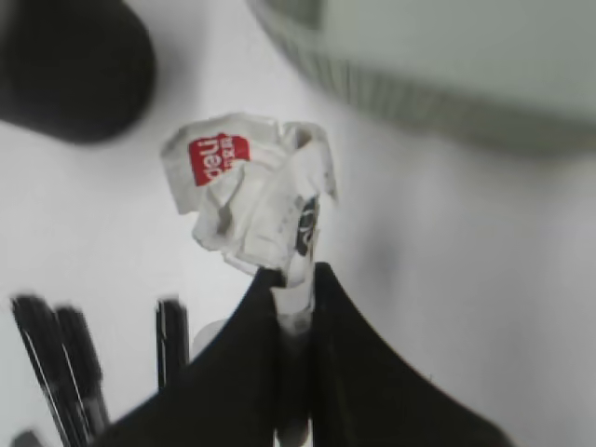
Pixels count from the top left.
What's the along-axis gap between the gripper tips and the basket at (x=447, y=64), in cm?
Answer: Around 11.9 centimeters.
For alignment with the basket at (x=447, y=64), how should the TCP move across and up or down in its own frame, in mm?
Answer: 73 millimeters to the right and 45 millimeters up.
